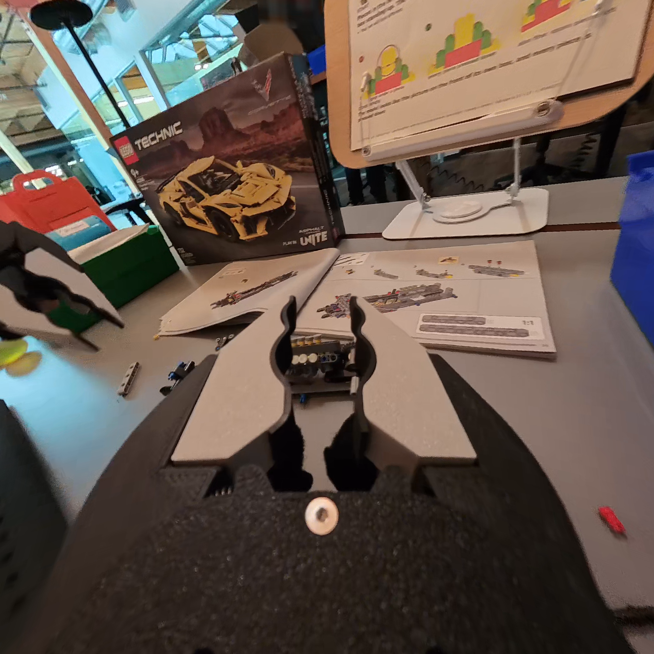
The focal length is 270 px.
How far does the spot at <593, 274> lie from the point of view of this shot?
About 26.8 centimeters.

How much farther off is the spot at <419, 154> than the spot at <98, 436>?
About 6.7 centimeters.

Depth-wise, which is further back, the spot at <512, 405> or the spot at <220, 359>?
The spot at <512, 405>.

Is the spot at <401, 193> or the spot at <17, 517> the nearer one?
The spot at <17, 517>.

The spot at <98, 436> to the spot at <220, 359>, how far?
About 29.5 centimeters.

